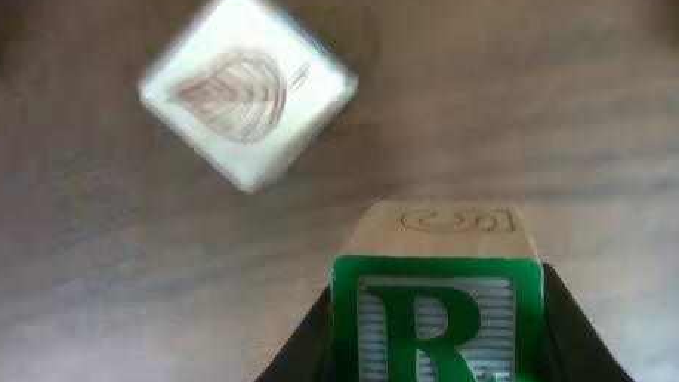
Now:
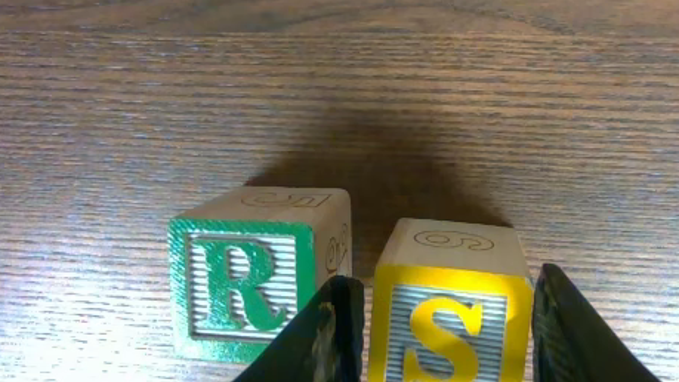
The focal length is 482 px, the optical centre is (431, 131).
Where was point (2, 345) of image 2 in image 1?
out of view
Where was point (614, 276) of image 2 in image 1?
out of view
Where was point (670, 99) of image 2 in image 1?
hidden
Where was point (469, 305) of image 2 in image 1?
out of view
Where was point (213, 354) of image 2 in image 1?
out of view
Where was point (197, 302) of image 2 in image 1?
moved
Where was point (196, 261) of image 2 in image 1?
moved
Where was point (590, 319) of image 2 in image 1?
on the gripper
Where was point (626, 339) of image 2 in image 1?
out of view
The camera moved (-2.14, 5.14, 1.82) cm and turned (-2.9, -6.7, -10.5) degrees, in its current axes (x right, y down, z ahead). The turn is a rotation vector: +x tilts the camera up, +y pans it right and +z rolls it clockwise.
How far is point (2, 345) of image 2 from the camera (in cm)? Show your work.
In image 1: out of view, so can't triangulate
Depth by eye ~ 13.7 cm
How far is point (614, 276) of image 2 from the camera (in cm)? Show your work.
In image 1: out of view, so can't triangulate
Depth by eye ~ 12.0 cm
